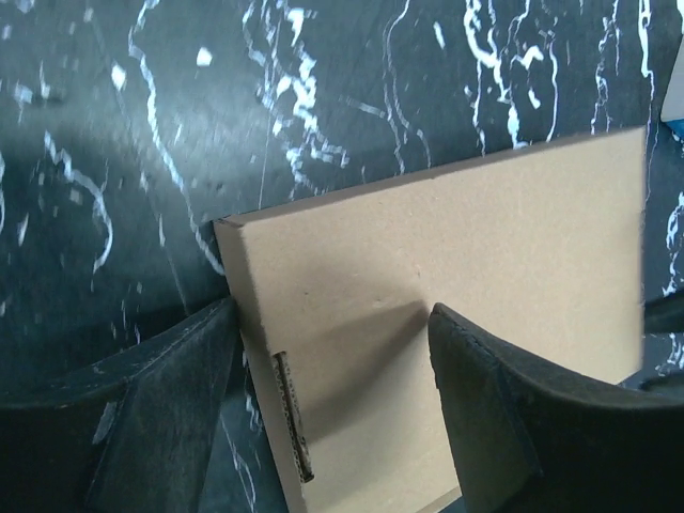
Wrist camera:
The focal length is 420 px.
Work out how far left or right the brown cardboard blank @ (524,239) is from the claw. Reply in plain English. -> The off-center distance of the brown cardboard blank @ (524,239) from the gripper centerline is 8.0 cm to the right.
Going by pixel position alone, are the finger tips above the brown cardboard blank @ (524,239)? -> No.
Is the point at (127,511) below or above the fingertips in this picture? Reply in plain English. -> The point at (127,511) appears below the fingertips in the picture.
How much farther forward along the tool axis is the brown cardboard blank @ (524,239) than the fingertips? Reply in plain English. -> In the gripper's forward direction, the gap from the tips to the brown cardboard blank @ (524,239) measures 3.5 cm.
